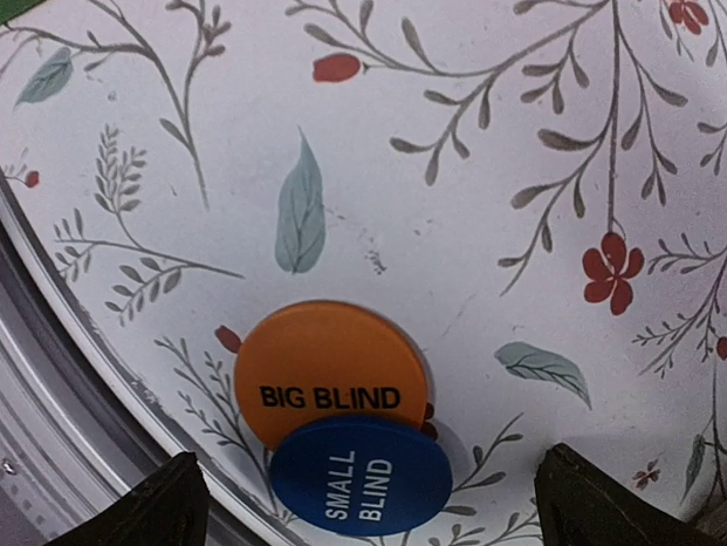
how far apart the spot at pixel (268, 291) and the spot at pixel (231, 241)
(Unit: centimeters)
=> around 1.5 cm
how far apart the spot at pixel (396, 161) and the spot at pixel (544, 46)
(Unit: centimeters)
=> around 4.3 cm
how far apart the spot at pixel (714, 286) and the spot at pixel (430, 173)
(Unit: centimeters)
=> around 8.2 cm
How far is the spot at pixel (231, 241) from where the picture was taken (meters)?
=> around 0.091 m
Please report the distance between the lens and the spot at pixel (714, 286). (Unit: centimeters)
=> around 7.6 cm
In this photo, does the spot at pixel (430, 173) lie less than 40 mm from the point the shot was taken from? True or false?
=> false
